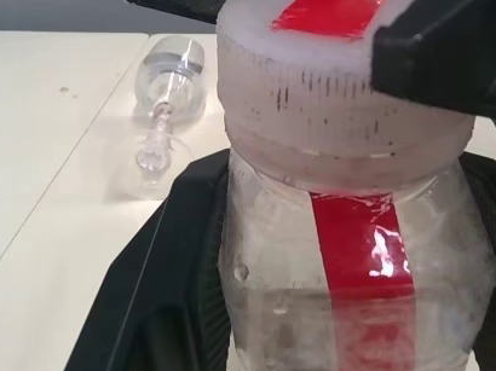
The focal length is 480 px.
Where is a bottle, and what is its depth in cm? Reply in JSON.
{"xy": [357, 266], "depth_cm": 6.3}
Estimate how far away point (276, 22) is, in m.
0.062
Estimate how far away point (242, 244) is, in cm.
6.9
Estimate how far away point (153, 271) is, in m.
0.063
